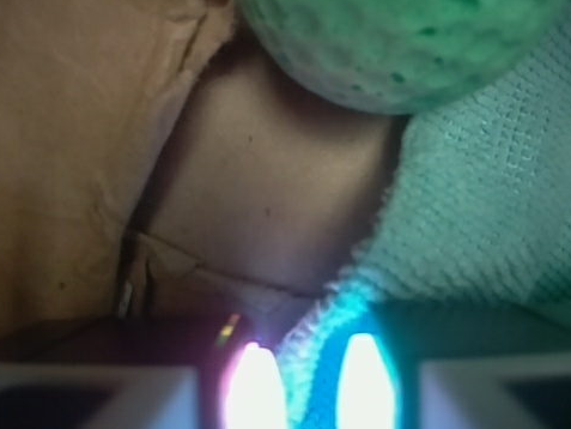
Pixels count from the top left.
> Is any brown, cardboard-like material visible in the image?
Yes, brown material resembling cardboard is visible in the image.
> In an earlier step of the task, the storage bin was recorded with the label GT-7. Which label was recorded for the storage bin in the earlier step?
The storage bin was recorded with the label GT-7.
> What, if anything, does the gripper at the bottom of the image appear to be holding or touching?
The gripper's bright tips are over the edge of a knitted fabric, but it is not clear whether they are touching or holding it.
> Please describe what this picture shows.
The picture is a blurry close-up of a rounded green object with a pitted surface at the top, a blue-green knitted fabric on the right, brown cardboard-like material on the left and in the centre, and brightly lit gripper tips at the bottom.
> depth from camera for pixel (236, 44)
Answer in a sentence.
The distance between the lens and pixel (236, 44) is 6.1 cm.
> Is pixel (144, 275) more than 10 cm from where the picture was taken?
nope
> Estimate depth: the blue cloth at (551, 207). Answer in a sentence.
The picture puts the blue cloth at (551, 207) at a depth of 6.4 cm.
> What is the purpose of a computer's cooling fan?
A cooling fan moves air through the computer to carry heat away from its components.
